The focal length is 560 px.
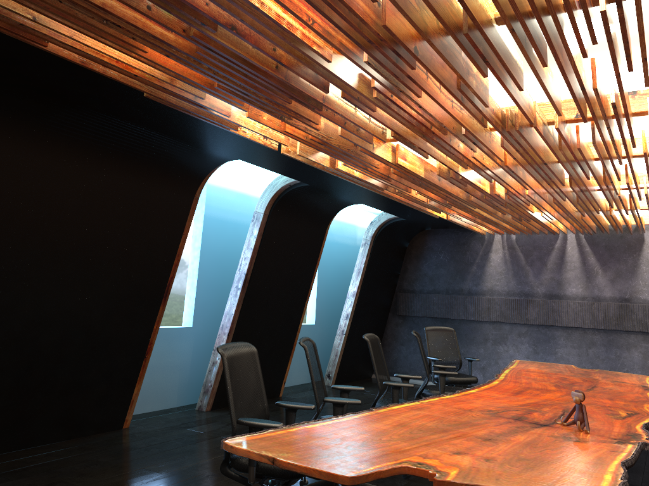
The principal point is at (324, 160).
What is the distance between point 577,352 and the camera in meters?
9.68

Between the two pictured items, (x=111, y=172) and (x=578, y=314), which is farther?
(x=578, y=314)

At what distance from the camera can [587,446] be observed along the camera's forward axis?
3.21 meters

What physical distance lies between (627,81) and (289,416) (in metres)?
3.97

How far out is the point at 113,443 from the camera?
569 cm

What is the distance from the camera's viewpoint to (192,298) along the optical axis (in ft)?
26.5

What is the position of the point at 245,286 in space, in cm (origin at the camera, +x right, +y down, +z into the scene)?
(-108, 174, 764)

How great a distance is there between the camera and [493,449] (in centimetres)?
303

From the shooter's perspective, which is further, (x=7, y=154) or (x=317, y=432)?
(x=7, y=154)

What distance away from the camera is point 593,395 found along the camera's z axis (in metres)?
5.16

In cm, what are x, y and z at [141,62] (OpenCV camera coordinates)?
(-117, -62, 356)

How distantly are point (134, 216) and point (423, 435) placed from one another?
150 inches

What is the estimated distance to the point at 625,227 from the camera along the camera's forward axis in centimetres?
974

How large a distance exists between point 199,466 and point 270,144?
9.95 feet

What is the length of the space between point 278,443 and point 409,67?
2.23 meters

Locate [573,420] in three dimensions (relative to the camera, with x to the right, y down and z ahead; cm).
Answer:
(168, 176, 374)

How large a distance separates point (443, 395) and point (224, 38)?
3494 mm

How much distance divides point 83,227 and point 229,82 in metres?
2.74

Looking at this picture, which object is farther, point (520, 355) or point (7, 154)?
point (520, 355)

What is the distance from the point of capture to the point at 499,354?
10.3m

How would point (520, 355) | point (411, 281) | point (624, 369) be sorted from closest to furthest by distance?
1. point (624, 369)
2. point (520, 355)
3. point (411, 281)

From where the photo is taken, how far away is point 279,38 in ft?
10.1

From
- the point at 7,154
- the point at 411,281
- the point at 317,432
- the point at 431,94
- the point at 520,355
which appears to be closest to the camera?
the point at 317,432
